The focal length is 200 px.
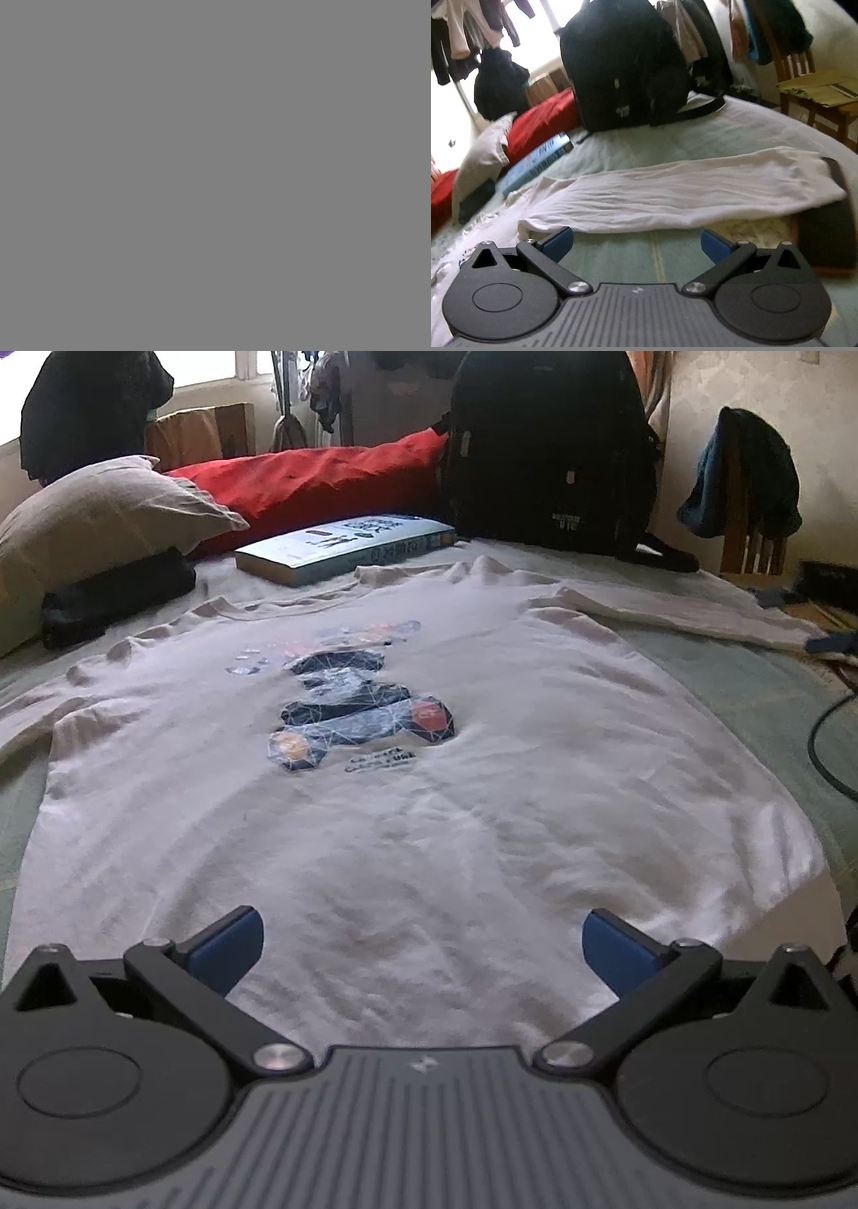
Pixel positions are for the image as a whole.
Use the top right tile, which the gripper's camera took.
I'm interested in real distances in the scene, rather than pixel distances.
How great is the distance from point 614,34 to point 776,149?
0.427 meters

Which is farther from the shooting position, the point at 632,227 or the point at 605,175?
the point at 605,175

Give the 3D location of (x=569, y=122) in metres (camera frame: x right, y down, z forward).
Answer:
(-0.258, -0.230, 0.699)

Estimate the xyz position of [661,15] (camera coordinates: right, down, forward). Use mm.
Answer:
(65, -447, 387)

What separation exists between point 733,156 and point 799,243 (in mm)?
147

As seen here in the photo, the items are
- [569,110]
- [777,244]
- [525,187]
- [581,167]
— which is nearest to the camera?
[777,244]

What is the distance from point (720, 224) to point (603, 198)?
163 millimetres

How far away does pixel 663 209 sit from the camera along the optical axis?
8.83 inches

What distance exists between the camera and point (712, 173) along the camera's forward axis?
24.0cm

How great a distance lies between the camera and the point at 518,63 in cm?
131.1

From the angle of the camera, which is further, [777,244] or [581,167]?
[581,167]

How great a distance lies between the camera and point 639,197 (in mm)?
255

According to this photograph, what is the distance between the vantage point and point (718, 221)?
0.595ft

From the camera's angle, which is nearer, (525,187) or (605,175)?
(605,175)

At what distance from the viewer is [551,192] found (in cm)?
35.7

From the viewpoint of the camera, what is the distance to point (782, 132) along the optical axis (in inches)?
9.86

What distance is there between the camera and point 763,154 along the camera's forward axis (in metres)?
0.215

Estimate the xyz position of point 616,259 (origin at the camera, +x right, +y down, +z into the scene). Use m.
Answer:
(-0.022, 0.078, 0.194)

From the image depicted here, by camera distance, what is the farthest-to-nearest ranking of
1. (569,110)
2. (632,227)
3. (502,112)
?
1. (502,112)
2. (569,110)
3. (632,227)

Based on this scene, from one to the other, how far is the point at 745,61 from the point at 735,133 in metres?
1.660

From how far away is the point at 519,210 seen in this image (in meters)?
0.347

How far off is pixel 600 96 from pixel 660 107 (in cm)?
16.9

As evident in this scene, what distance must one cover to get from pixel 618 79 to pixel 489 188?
1.866 feet
